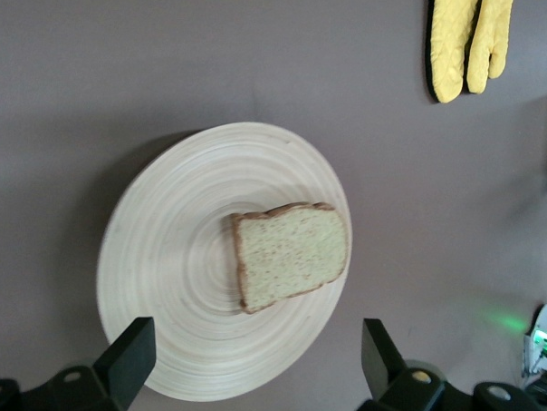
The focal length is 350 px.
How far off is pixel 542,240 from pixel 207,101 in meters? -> 1.077
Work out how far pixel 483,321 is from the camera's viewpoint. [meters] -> 0.839
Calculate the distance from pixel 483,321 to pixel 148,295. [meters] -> 0.832
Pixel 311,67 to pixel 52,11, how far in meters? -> 0.270
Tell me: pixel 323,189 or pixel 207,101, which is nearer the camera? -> pixel 207,101
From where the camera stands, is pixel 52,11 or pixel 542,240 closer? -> pixel 52,11
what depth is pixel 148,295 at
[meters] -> 0.333
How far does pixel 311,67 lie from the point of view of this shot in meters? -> 0.435
